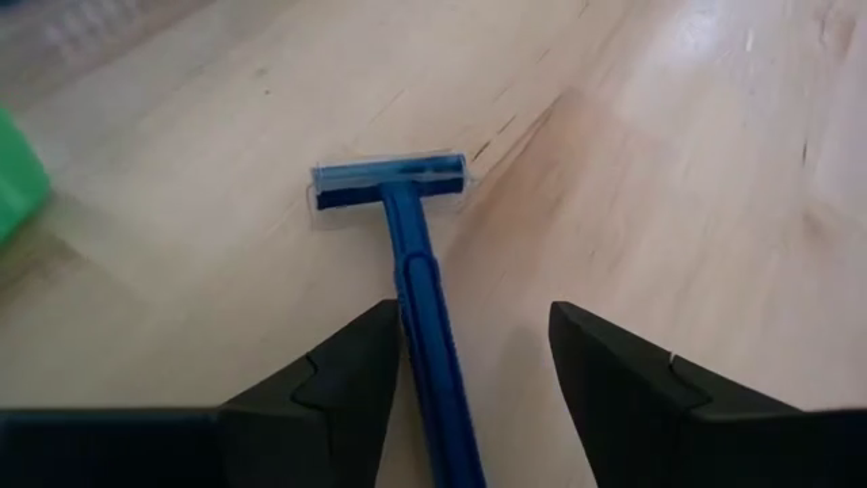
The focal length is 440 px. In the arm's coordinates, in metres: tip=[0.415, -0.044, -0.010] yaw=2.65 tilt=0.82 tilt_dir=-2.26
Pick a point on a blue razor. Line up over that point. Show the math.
Blue razor: at (412, 259)
Spot straight below the gripper: (477, 324)
Gap right in the image ≈ -0.019 m
Gap up in the image ≈ 0.010 m
Image right, in the arm's axes = (cos(yaw), sin(yaw)) = (cos(2.65), sin(2.65)) = (-0.882, 0.472)
Image up, in the arm's axes = (-sin(yaw), cos(yaw)) = (-0.472, -0.882)
Move = gap right × image right + gap up × image up = -0.019 × (-0.882, 0.472) + 0.010 × (-0.472, -0.882) = (0.012, -0.018) m
New position = tip + move = (0.415, -0.044) + (0.012, -0.018) = (0.427, -0.062) m
Distance to move = √(0.012² + (-0.018)²) = 0.022 m
Lined up before the move (within 0.02 m)? 0.022 ≥ 0.02, so no
